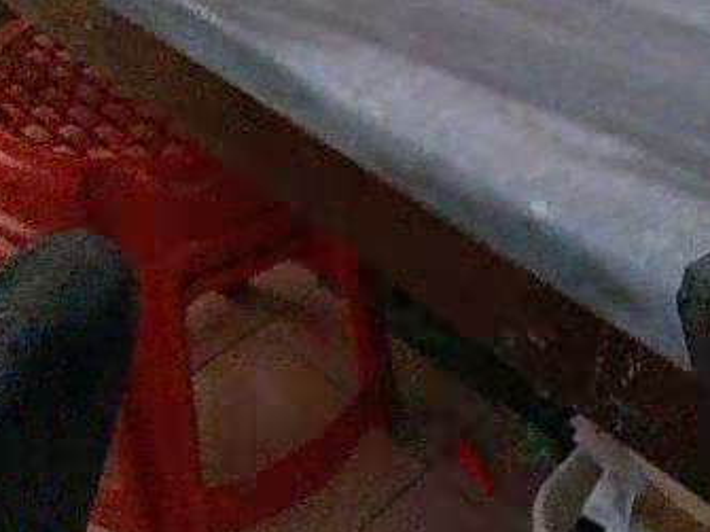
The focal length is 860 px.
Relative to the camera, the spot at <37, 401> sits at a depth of 74 mm.
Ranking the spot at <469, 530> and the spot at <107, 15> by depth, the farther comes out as the spot at <469, 530>.
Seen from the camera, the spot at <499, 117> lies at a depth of 177 mm.
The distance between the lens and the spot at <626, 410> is 152 mm.
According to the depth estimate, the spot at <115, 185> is 494 mm from the camera.
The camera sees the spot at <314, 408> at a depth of 917 mm.
